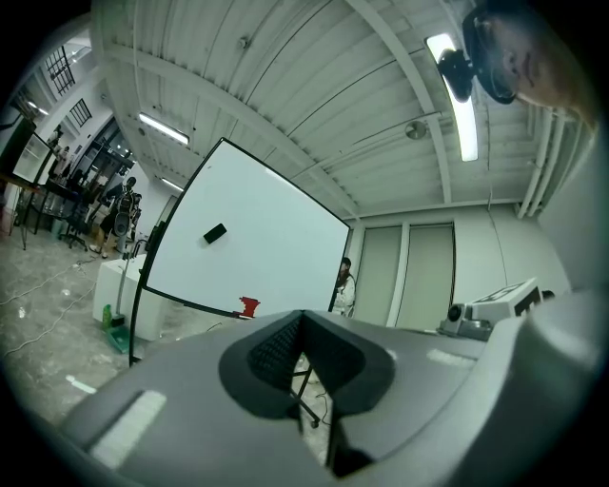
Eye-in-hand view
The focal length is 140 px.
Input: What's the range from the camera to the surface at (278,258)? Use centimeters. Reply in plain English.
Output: The surface at (278,258) lies at roughly 70.7 cm from the camera.
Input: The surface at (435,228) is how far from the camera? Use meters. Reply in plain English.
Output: The surface at (435,228) is at a depth of 1.671 m.
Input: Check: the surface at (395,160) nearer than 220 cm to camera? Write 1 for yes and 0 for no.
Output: 1
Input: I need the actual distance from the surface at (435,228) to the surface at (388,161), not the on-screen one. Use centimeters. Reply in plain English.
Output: Straight-line distance, the surface at (435,228) to the surface at (388,161): 123.7 cm.
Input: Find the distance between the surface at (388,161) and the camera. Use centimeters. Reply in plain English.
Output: Measured from the camera, the surface at (388,161) is 138.4 cm away.
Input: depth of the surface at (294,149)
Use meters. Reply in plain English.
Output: The depth of the surface at (294,149) is 1.556 m.
